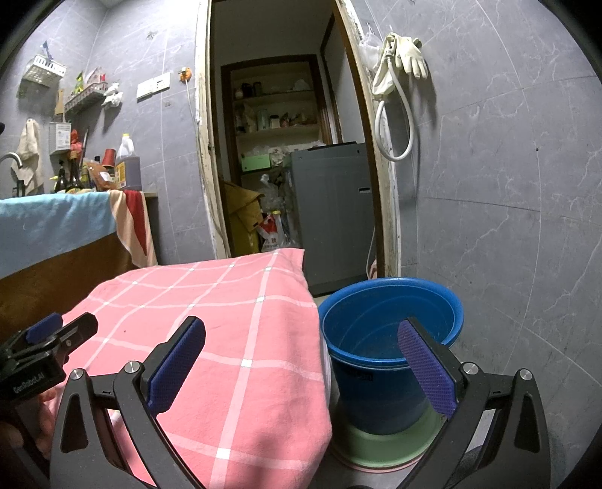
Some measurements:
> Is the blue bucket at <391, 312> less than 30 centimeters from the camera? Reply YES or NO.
NO
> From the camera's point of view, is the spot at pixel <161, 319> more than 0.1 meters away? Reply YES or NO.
YES
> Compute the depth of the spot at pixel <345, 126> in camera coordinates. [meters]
The depth is 1.652 meters.
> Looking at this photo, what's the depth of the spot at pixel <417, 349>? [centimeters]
The camera is 8.8 centimeters from the spot at pixel <417, 349>.
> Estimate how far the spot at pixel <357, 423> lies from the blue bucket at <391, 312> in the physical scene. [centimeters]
Close to 26.4 centimeters.
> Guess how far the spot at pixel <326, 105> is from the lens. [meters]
It's roughly 1.834 meters from the lens.
